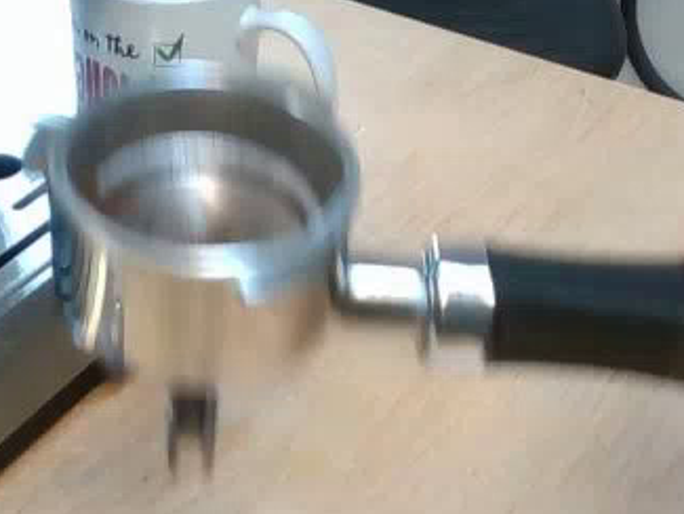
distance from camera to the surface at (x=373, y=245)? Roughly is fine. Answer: Approx. 54 centimeters
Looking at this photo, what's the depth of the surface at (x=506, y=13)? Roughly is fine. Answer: Approx. 116 centimeters
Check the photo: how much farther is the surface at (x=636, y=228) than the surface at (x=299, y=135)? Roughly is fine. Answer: Approx. 28 centimeters
